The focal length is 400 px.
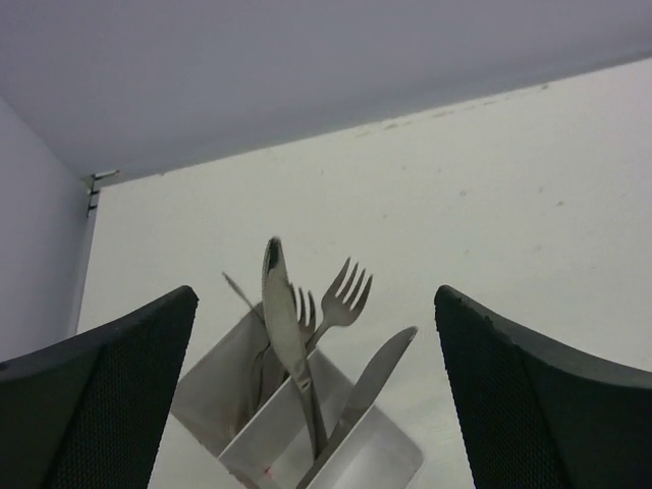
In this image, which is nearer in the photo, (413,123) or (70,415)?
(70,415)

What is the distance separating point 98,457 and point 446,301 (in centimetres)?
10.8

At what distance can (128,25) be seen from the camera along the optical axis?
44.1 cm

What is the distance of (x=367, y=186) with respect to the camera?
0.500m

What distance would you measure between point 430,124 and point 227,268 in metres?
0.334

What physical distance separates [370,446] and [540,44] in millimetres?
581

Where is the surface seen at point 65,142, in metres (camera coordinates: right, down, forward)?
(-0.367, -0.145, 0.541)

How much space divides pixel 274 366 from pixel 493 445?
0.191 metres

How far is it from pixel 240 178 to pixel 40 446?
1.597ft

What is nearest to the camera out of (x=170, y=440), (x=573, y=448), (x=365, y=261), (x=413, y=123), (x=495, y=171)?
(x=573, y=448)

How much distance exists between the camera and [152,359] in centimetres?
11.5

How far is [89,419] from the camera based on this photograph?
85 millimetres

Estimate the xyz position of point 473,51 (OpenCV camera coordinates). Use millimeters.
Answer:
(198, -276, 554)

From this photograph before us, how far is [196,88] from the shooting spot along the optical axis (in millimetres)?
516

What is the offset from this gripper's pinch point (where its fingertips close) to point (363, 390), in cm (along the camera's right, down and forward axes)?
(2.9, 7.1, 11.6)

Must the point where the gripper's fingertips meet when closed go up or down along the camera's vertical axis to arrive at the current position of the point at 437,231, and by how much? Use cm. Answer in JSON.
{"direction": "up", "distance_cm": 4.2}

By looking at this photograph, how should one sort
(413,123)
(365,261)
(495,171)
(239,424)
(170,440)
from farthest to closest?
(413,123) > (495,171) > (365,261) > (170,440) > (239,424)

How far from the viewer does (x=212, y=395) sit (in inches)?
10.63

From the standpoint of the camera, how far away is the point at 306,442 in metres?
0.337

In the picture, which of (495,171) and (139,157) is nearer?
(495,171)

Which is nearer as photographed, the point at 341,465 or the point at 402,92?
the point at 341,465

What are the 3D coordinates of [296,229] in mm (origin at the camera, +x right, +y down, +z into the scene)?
(-42, -21, 475)

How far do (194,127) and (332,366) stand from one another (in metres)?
0.432

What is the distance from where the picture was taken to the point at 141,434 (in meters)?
0.108

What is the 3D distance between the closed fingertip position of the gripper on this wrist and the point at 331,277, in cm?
28.6

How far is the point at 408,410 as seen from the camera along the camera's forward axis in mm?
350

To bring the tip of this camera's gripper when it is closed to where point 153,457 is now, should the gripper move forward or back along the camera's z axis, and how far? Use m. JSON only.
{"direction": "back", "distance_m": 0.032}
